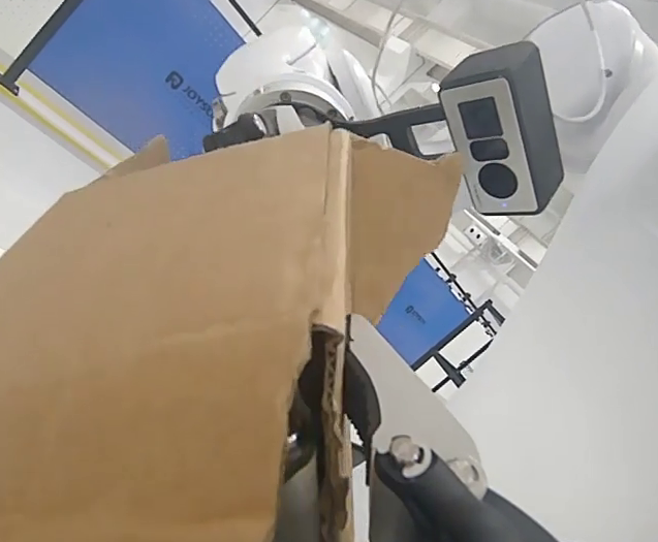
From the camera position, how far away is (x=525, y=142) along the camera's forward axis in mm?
199

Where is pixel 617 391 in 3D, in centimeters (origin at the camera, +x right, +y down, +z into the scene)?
(15.6, 6.5, 25.5)

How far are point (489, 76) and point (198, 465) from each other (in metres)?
0.180

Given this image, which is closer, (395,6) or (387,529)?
(387,529)

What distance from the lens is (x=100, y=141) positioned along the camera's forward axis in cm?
291.1

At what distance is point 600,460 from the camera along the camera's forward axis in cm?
25.3

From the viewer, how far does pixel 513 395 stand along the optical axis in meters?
0.313

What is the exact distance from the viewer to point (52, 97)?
270.6 cm

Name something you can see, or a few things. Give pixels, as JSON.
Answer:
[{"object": "carton", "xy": [71, 410]}]

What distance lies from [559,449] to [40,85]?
3089mm

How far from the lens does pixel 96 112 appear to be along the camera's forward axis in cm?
280.7

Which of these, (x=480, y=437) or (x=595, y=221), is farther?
(x=480, y=437)

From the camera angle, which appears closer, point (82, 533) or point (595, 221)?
point (82, 533)

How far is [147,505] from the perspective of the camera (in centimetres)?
5.9

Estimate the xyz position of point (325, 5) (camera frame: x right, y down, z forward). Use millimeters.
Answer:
(-35, -3140, 6138)

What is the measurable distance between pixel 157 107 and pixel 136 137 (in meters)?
0.216

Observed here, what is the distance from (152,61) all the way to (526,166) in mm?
2952

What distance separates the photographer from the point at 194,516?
0.189 feet
